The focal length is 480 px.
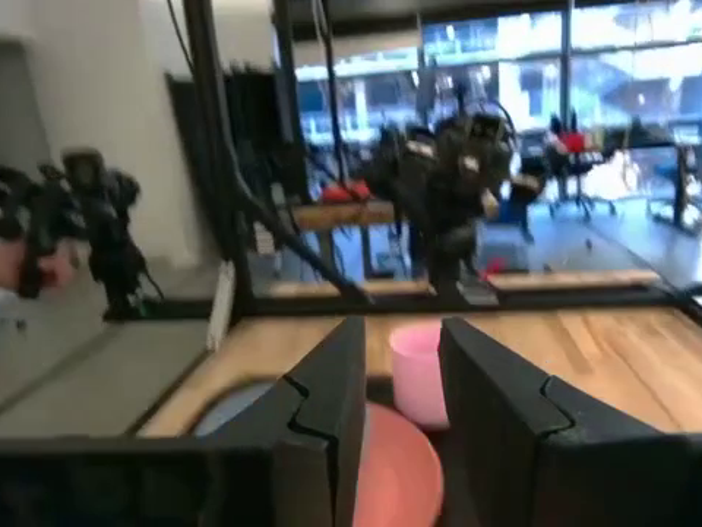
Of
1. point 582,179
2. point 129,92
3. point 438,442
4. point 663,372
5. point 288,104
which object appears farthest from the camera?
point 582,179

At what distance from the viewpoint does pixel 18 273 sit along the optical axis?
0.631 meters

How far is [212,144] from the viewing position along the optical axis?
2.560 feet

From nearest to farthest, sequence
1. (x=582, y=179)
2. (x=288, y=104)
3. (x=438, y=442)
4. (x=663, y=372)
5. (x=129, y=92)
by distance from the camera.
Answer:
1. (x=438, y=442)
2. (x=663, y=372)
3. (x=288, y=104)
4. (x=129, y=92)
5. (x=582, y=179)

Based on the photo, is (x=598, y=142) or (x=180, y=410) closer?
(x=180, y=410)

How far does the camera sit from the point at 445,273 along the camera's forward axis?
2.671 feet

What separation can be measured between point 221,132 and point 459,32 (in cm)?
430.4

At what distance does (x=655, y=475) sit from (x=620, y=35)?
514.0 cm

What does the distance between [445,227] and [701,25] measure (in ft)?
15.502

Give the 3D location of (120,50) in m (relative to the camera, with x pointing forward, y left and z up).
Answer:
(3.712, 1.780, 1.648)

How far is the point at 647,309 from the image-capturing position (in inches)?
29.31

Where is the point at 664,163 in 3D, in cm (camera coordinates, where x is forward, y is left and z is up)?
(419.1, -285.2, 91.2)

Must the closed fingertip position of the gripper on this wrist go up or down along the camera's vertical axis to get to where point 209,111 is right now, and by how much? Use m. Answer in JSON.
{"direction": "up", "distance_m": 0.262}

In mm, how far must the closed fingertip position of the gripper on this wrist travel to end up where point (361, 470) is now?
385

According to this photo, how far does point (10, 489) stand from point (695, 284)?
906mm

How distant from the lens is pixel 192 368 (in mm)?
705

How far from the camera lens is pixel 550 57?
428.3 centimetres

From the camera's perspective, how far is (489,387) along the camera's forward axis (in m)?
0.076

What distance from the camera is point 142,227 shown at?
3929mm

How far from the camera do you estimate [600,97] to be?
4234 millimetres

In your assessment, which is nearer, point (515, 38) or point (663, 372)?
point (663, 372)

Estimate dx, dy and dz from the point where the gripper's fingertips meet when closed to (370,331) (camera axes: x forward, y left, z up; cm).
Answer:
(65.8, -1.8, -9.1)

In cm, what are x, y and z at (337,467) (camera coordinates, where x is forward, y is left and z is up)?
(6.1, 0.2, -2.6)

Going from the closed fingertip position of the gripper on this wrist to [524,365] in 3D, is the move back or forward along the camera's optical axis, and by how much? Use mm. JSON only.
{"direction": "back", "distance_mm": 29}

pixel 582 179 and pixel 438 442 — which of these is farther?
pixel 582 179

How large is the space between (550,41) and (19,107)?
15.143 feet

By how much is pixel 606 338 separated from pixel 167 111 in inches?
147.03
